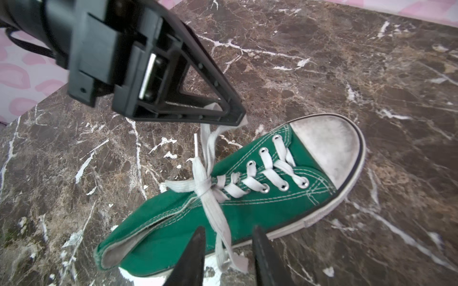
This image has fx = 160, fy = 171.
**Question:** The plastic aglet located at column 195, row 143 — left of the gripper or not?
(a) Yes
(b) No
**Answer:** a

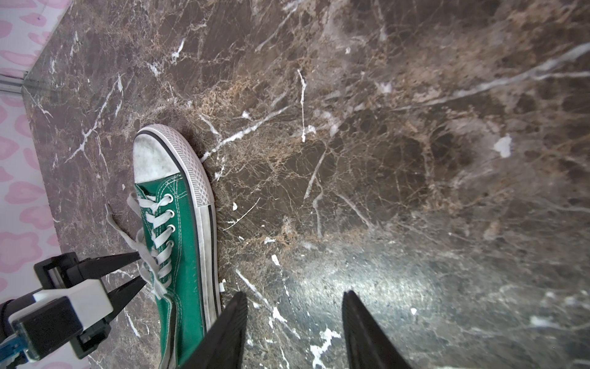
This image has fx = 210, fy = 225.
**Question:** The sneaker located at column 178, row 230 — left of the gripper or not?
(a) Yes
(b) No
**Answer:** a

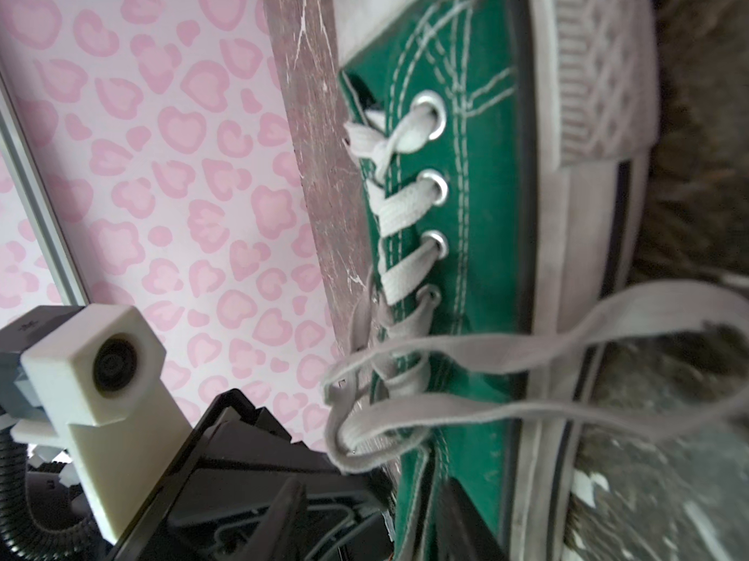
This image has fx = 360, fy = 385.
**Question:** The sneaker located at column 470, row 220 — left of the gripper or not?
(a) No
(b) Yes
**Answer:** a

